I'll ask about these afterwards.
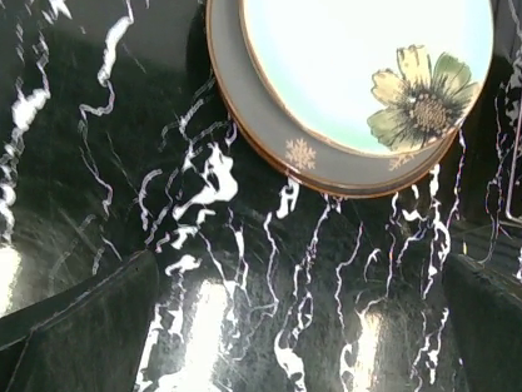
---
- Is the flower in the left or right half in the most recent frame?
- right
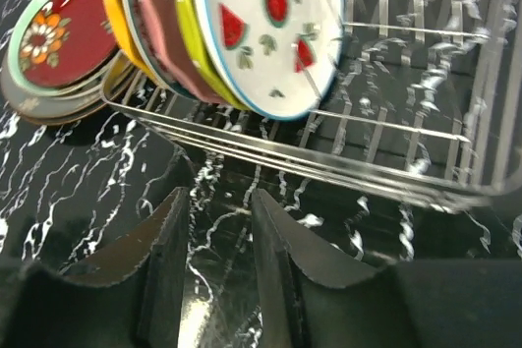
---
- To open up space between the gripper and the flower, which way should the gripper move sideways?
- right
